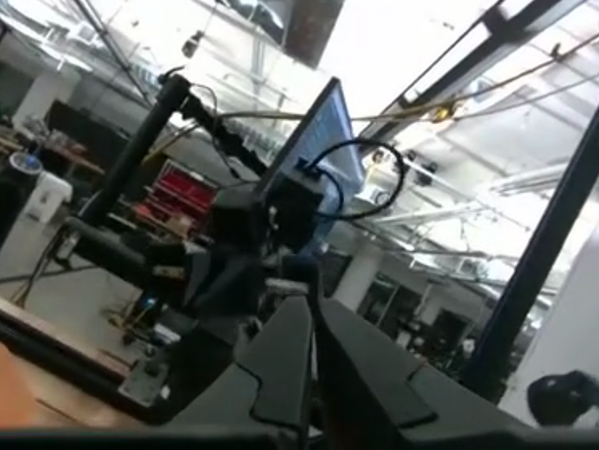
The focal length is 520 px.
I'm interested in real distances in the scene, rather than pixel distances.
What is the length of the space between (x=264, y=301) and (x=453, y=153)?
5373mm

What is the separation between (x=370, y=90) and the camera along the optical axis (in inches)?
178.31

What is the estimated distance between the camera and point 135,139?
1166mm

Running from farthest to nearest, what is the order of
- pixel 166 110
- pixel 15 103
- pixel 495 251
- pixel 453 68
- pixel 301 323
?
pixel 495 251
pixel 15 103
pixel 453 68
pixel 166 110
pixel 301 323

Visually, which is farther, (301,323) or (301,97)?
(301,97)

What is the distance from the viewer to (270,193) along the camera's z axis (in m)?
0.574

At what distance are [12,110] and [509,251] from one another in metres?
5.159

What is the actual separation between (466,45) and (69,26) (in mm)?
3986

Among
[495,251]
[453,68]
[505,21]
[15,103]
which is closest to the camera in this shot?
[505,21]

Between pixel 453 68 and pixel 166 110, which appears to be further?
pixel 453 68

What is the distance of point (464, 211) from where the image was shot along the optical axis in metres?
5.544

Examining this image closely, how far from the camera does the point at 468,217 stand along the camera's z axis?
5543 millimetres

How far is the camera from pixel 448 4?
3.312 m

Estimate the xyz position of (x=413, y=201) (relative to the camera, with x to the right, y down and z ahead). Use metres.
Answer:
(1.203, -0.247, 5.636)

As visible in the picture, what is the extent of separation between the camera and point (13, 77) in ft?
15.819

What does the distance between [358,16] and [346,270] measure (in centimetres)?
265.7

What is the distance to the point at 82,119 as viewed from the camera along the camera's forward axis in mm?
5065

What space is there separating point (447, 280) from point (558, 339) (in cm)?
127.2

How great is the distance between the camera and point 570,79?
137.51 inches

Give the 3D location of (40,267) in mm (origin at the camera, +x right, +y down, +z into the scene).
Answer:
(-608, 100, 1182)

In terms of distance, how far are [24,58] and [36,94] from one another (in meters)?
0.343

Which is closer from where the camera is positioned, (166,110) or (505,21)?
(166,110)

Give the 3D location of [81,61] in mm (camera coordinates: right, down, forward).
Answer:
(-2151, -1604, 4983)
